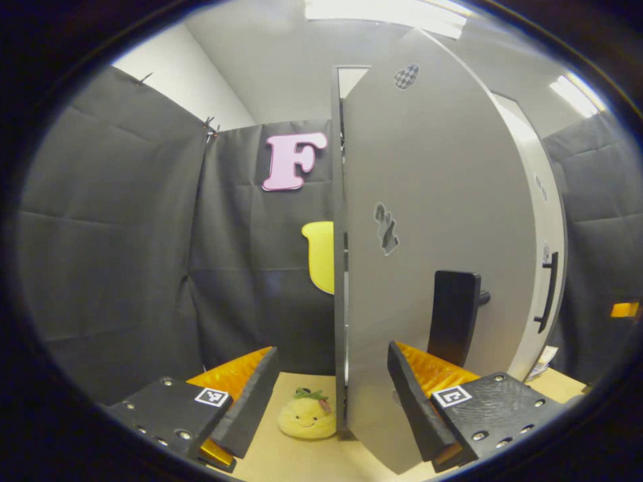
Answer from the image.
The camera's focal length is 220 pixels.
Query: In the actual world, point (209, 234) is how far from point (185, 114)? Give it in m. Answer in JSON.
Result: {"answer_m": 0.740}
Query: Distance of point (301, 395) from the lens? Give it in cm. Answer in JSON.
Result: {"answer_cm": 49.8}
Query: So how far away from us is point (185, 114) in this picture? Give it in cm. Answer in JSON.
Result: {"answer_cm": 73.0}
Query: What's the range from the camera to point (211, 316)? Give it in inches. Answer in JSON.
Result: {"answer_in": 30.6}
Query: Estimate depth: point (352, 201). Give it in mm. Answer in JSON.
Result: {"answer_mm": 300}
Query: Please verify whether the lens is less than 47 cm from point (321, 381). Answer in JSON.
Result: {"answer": false}
